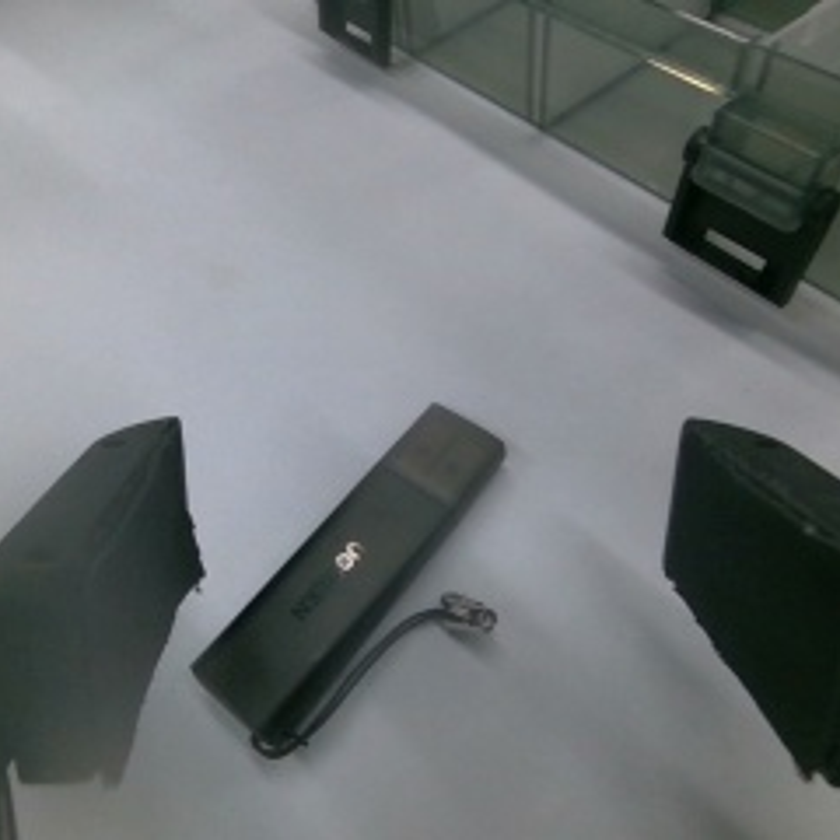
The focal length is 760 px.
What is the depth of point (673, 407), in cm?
13.5
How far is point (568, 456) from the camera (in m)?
0.133
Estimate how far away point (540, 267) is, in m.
0.158
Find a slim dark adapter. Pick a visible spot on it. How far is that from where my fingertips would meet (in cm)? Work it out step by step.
Where the fingertips would meet: at (419, 462), depth: about 11.2 cm
Slim dark adapter: at (271, 670), depth: about 11.4 cm
Ahead = object depth - fingertip depth = 11.4 - 11.2 = 0.2 cm
Right of the fingertips: about -2.2 cm
Down from the fingertips: about 3.1 cm
Distance = sqrt(ahead^2 + right^2 + down^2) = sqrt(0.2^2 + (-2.2)^2 + 3.1^2) = 3.8 cm
